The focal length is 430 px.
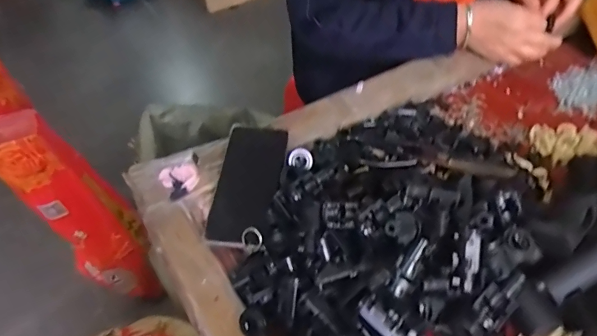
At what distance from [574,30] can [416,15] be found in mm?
305

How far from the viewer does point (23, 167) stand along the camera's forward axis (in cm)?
73.6

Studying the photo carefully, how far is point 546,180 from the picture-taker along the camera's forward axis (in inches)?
19.84

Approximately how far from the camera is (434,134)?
1.816ft

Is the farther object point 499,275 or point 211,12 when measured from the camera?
point 211,12

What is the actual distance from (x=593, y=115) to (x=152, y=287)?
3.539 ft

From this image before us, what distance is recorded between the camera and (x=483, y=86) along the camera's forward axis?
668 millimetres

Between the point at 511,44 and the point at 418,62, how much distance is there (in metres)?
0.128

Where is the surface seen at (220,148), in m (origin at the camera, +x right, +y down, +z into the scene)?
(-0.100, -0.025, 0.552)

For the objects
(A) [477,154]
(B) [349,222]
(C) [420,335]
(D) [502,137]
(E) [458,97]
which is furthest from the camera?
(E) [458,97]

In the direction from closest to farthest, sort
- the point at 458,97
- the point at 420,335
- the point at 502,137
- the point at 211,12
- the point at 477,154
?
1. the point at 420,335
2. the point at 477,154
3. the point at 502,137
4. the point at 458,97
5. the point at 211,12

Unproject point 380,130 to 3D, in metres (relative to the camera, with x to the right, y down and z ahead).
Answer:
(0.105, -0.048, 0.557)

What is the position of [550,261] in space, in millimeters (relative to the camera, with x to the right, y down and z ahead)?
(218, 81, 375)

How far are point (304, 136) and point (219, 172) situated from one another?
0.118 meters

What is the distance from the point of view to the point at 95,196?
2.914ft

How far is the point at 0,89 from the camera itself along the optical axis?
2.898ft

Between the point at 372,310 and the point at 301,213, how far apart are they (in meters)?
0.127

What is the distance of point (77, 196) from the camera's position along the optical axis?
2.738 feet

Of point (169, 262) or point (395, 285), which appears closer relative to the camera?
point (395, 285)

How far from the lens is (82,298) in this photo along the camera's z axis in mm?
1285

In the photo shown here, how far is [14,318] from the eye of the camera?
1.251 m

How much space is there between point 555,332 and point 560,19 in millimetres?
478
